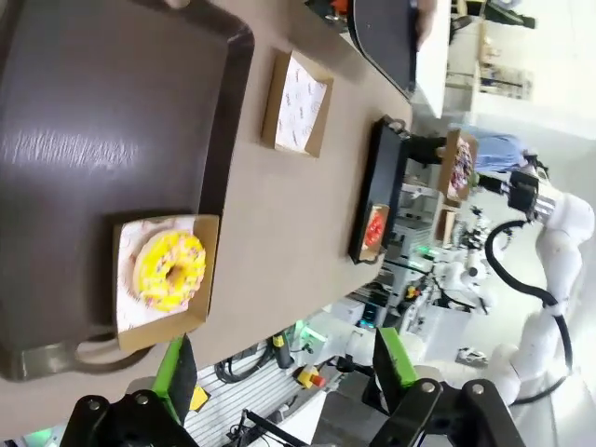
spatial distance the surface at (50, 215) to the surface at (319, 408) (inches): 54.1
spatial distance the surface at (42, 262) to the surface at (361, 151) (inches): 27.1
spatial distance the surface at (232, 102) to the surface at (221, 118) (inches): 0.9
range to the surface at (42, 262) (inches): 9.7
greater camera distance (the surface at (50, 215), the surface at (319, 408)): surface at (319, 408)
